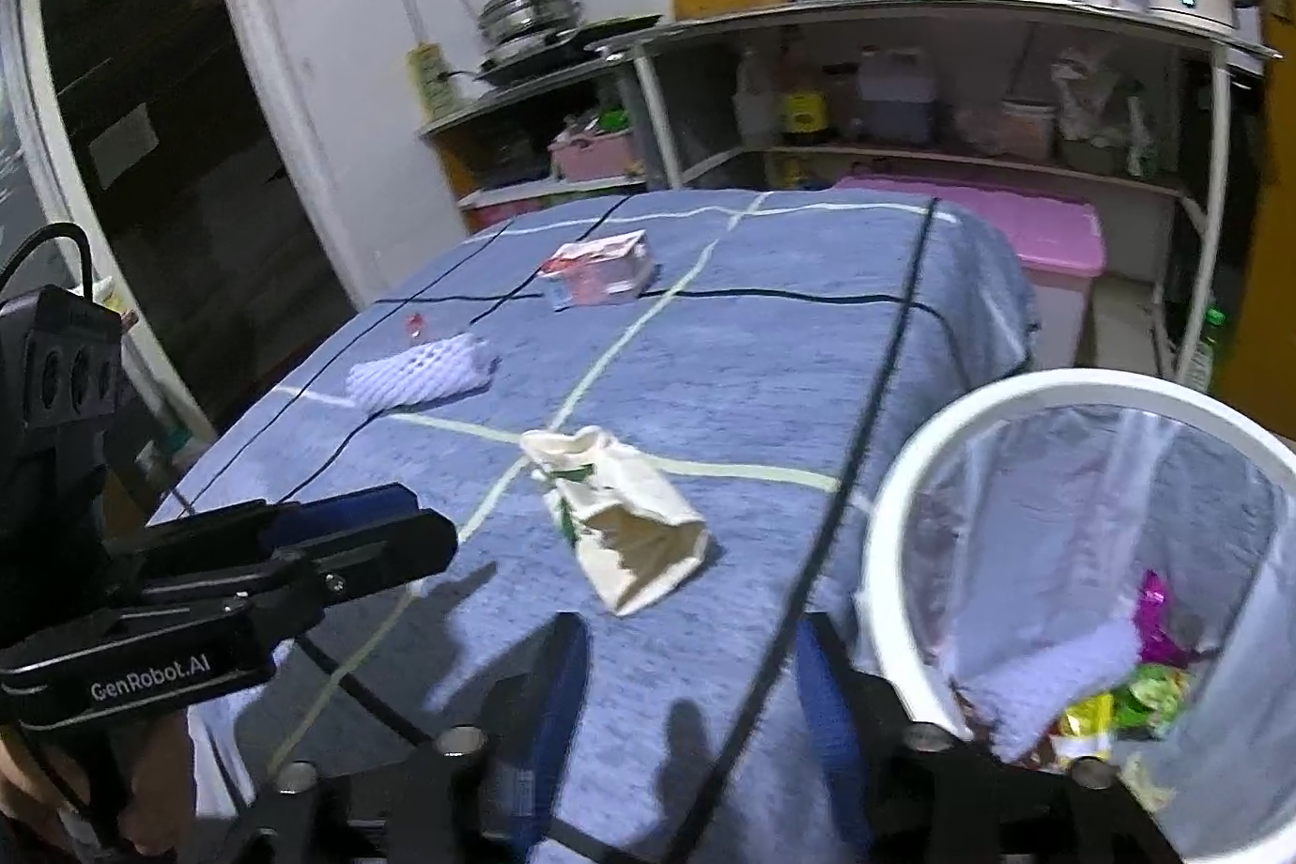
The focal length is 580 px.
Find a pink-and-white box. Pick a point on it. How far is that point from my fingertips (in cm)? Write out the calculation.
Where the fingertips would meet: pixel (691, 646), depth ≈ 12.9 cm
Pink-and-white box: pixel (598, 270), depth ≈ 37.8 cm
Ahead = object depth − fingertip depth = 37.8 − 12.9 = 24.9 cm
Right of the fingertips ≈ -6.2 cm
Down from the fingertips ≈ -18.6 cm
Straight-line distance = √(ahead² + right² + down²) = √(24.9² + (-6.2)² + (-18.6)²) = 31.7 cm
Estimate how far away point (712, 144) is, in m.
1.115
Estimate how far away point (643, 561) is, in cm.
20.3
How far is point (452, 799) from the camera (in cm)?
6.4
